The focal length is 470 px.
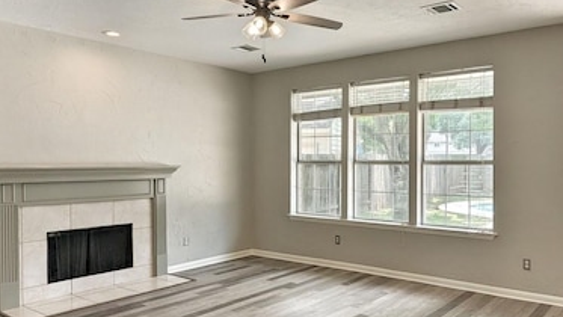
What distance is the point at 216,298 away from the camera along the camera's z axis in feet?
16.1

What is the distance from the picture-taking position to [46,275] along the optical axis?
16.7 feet

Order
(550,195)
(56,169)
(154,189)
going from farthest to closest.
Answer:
1. (154,189)
2. (56,169)
3. (550,195)

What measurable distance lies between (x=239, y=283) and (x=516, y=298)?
9.86 ft

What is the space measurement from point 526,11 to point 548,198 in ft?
5.83

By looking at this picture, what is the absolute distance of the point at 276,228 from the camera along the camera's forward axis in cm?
683

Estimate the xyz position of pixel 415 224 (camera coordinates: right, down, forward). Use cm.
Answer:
(156, 76, 528)

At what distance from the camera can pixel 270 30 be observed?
11.4 ft

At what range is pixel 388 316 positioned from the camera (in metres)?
4.11

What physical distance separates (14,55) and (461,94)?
14.8 feet

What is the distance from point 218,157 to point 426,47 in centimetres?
318

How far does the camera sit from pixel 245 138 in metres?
7.08

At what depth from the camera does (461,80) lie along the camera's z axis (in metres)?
4.98

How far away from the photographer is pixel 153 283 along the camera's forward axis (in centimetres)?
561

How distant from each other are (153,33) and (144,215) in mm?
2112

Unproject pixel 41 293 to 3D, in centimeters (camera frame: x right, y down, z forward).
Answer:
(-233, 134, 504)

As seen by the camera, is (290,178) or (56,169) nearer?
(56,169)

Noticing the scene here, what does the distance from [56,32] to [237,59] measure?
1.99 m

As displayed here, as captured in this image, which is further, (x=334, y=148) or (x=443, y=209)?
(x=334, y=148)

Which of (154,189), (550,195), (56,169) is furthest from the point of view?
(154,189)

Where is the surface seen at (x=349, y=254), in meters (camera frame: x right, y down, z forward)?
(0.88, 1.23, 5.95)

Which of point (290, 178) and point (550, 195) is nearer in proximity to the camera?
point (550, 195)

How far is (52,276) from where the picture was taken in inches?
203
